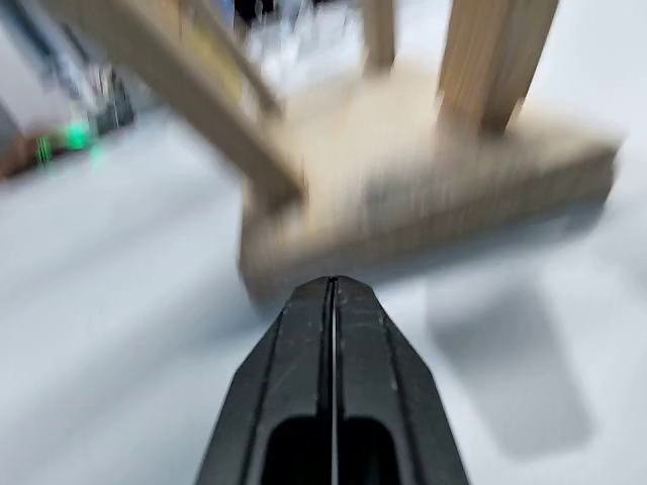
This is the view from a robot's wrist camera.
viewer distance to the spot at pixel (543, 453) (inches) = 2.9
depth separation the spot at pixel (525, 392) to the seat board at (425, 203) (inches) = 1.5
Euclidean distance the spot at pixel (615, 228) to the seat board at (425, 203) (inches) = 2.6
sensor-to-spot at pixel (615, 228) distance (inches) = 4.3
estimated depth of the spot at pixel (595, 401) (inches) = 3.1
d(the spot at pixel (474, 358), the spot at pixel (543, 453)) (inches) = 1.1
